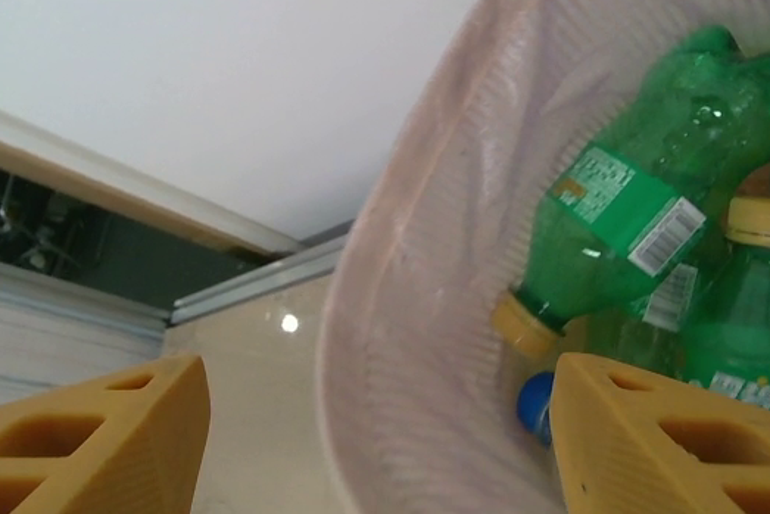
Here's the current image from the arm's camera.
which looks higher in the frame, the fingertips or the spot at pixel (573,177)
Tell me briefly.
In the frame, the spot at pixel (573,177) appears higher than the fingertips.
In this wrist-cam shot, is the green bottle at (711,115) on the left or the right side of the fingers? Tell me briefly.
To line up with the green bottle at (711,115), the gripper must shift right.
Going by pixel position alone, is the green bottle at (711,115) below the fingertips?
No.
